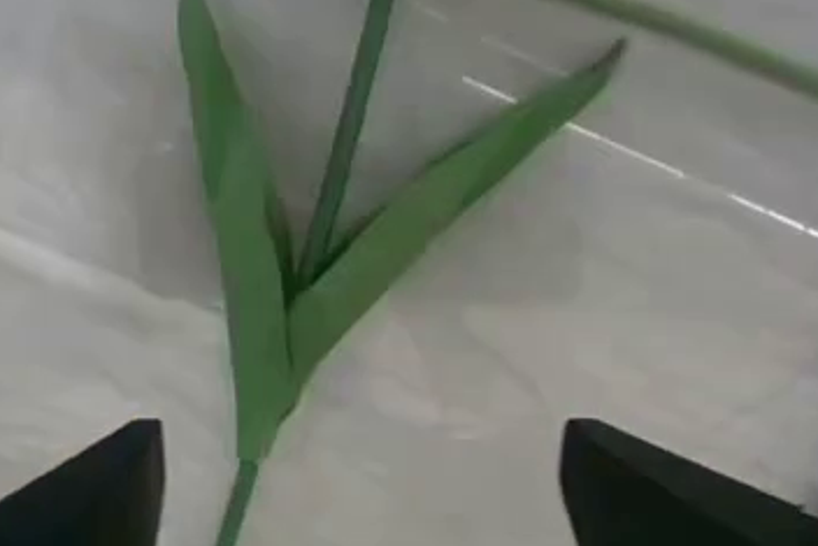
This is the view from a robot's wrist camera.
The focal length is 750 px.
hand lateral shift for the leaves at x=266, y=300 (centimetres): 2.1 left
